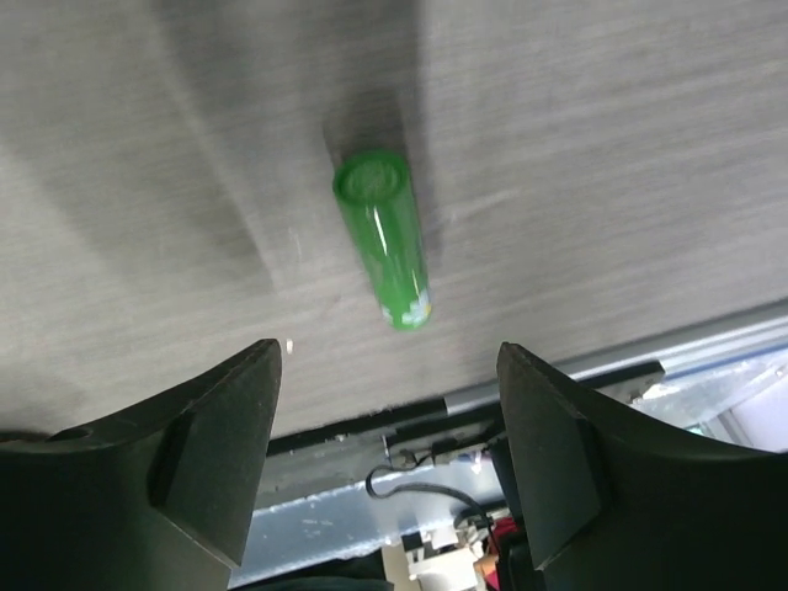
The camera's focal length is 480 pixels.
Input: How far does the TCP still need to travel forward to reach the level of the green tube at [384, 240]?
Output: 0.011 m.
